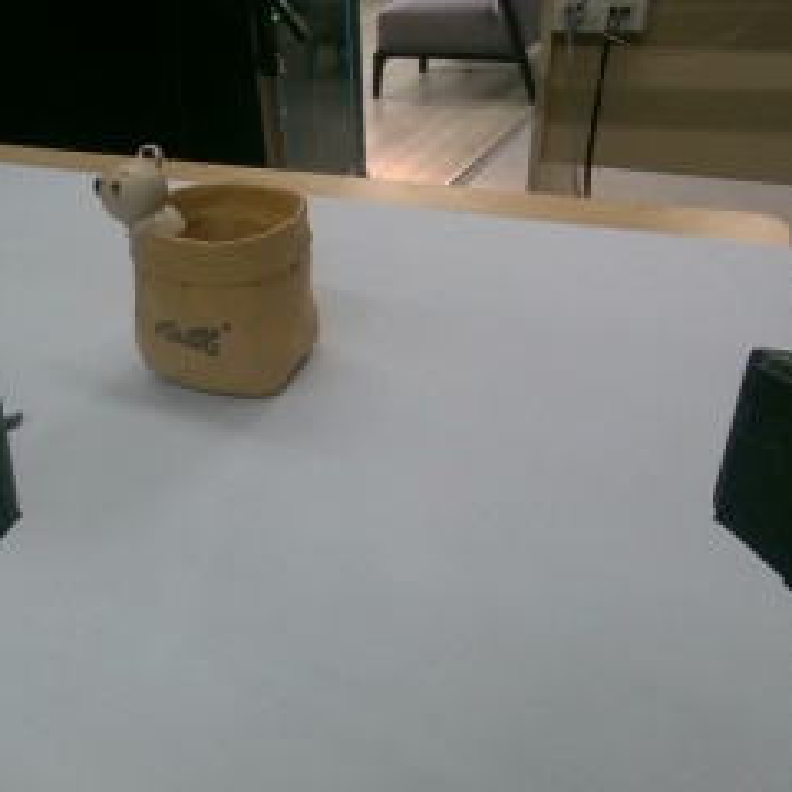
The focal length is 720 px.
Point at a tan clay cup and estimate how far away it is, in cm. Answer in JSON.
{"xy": [226, 308], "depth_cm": 29.7}
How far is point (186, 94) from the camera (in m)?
1.539
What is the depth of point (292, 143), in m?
1.837
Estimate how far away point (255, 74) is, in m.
1.589
